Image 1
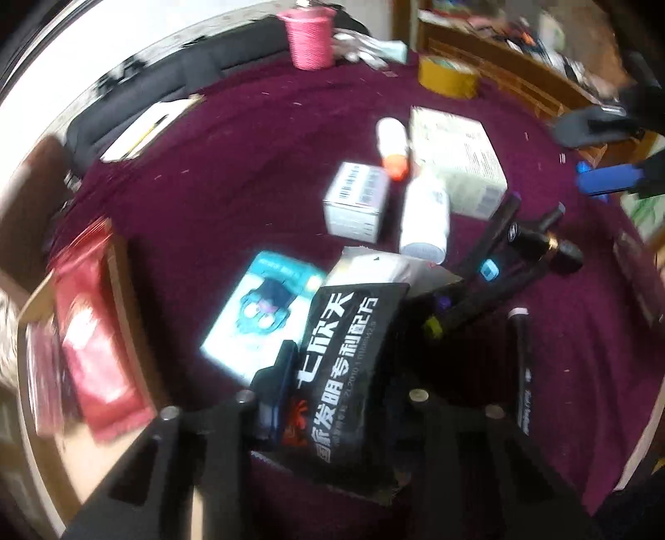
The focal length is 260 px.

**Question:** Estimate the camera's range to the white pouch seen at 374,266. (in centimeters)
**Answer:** 11

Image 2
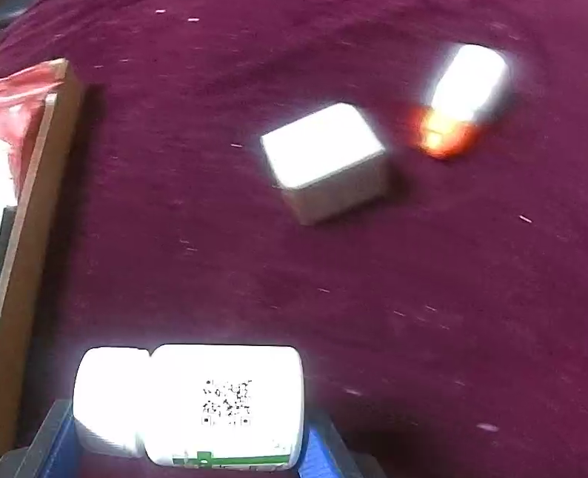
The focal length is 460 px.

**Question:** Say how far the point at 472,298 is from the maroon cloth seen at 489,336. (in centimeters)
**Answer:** 2

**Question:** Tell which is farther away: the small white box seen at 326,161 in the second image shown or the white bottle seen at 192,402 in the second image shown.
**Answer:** small white box

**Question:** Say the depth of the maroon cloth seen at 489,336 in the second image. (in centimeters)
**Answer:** 19

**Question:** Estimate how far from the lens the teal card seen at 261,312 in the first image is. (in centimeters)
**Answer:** 14

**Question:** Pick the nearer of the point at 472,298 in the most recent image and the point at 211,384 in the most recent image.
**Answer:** point at 211,384 in the most recent image

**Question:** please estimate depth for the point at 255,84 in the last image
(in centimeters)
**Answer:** 29

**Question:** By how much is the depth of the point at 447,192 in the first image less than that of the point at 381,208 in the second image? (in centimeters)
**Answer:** 6

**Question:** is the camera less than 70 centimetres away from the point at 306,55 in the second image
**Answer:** Yes.

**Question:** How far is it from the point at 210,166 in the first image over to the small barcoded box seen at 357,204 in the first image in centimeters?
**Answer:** 20

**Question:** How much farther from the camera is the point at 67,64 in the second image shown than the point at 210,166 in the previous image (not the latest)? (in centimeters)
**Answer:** 7

